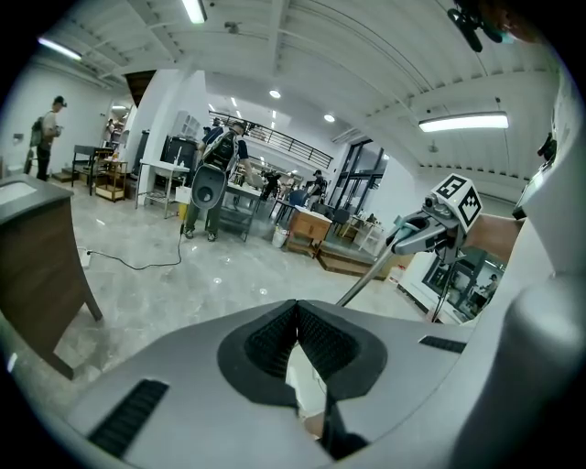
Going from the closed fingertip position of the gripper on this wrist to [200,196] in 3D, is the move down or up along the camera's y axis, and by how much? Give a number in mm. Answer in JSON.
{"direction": "up", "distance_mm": 485}

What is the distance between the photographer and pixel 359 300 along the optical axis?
1.704 metres

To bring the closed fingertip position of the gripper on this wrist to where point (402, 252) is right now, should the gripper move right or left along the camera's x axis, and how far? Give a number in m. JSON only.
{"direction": "right", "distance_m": 0.182}

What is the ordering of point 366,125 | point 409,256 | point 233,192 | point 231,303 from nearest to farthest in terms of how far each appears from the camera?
point 231,303, point 233,192, point 366,125, point 409,256

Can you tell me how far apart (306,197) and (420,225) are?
278.7cm

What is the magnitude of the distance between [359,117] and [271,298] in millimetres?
3264

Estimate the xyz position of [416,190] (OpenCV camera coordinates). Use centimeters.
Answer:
(315.1, -115.4, 280.2)

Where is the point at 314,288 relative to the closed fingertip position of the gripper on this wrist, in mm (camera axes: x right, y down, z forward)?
(244, 620, 1547)

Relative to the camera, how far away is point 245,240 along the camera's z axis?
2.123 meters

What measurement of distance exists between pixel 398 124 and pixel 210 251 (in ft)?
11.749

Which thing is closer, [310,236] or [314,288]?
[314,288]

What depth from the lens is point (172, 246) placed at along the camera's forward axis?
1245mm

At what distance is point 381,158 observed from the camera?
4.009 metres

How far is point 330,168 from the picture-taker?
4.767m

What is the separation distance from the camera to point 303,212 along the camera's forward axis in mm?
2188

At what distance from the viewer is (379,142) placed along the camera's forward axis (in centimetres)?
242.3

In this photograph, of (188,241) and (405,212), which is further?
(405,212)

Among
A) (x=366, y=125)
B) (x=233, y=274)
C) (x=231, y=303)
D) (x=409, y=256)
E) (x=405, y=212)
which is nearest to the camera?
(x=231, y=303)

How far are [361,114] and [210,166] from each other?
2664 millimetres

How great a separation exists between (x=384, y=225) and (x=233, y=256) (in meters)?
3.917

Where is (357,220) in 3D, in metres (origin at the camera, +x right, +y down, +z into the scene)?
(1.982, -0.448, 4.103)

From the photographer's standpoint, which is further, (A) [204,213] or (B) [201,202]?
(A) [204,213]

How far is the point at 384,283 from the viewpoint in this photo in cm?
261.8

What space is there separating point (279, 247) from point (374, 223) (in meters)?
2.554

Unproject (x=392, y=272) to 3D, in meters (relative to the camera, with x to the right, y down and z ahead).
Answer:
(2.109, 0.820, 2.560)

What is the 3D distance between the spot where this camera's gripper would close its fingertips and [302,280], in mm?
1700

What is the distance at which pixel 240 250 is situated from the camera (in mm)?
1819
